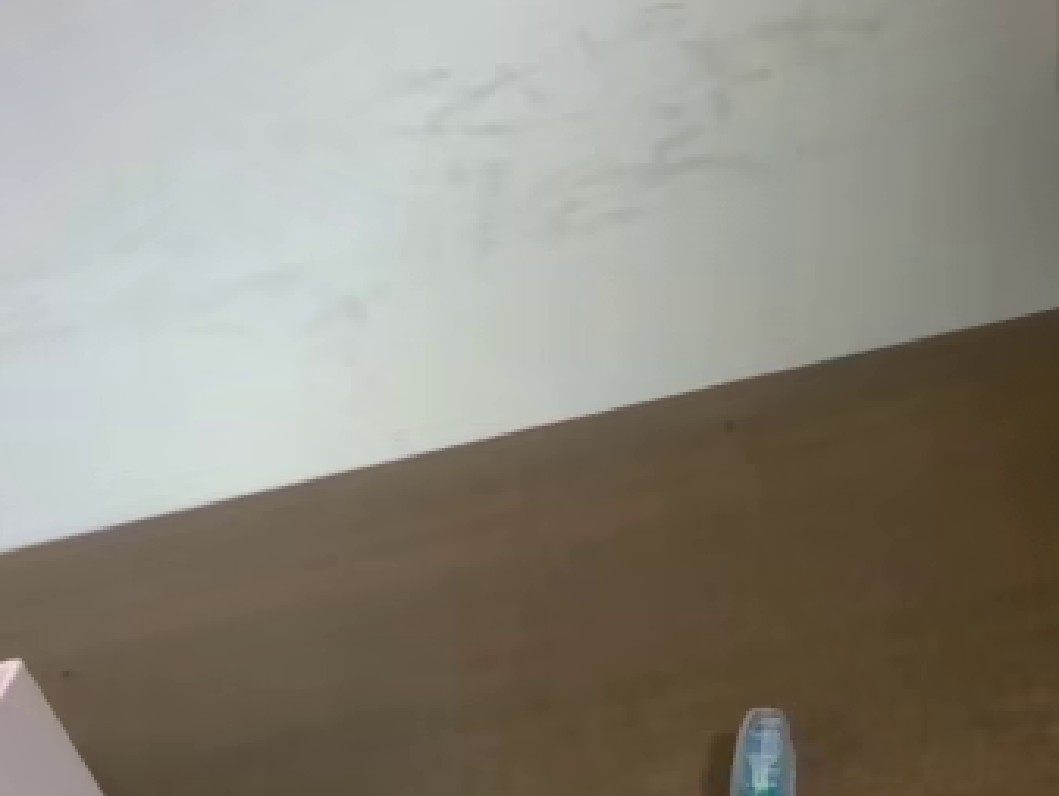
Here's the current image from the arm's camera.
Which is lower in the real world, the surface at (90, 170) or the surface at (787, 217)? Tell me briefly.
The surface at (787, 217) is lower.
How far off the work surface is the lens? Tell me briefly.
It's 9.6 in up.
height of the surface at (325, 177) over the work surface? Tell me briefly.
It's 6.7 in up.
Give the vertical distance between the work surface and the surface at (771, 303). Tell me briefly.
Its height is 1.7 in.
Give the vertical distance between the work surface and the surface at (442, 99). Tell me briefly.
Its height is 7.7 in.
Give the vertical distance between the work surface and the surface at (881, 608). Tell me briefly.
It's 0.0 in up.
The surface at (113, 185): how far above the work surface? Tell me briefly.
Its height is 7.5 in.
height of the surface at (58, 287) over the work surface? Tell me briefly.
Its height is 5.8 in.
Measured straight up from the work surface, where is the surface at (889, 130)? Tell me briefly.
Its height is 5.0 in.
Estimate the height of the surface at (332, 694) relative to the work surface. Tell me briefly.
Its height is 0.0 in.
